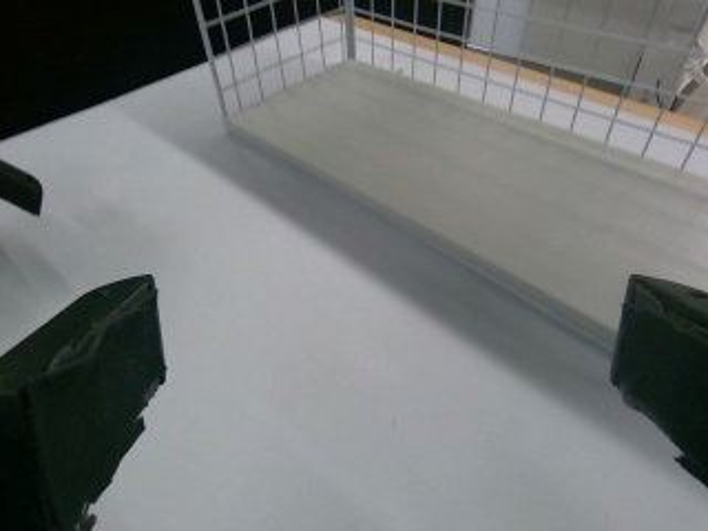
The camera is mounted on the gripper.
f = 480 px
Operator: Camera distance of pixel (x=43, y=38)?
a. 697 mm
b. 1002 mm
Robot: b
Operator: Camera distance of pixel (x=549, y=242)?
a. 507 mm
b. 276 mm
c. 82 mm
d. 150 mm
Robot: b
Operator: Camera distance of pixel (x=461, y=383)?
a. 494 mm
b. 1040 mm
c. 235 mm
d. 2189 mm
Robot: c
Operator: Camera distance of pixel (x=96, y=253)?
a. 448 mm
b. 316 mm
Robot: b
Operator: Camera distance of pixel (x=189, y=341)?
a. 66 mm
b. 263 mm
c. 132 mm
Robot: b
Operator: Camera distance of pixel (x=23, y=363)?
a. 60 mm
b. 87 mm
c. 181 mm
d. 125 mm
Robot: a
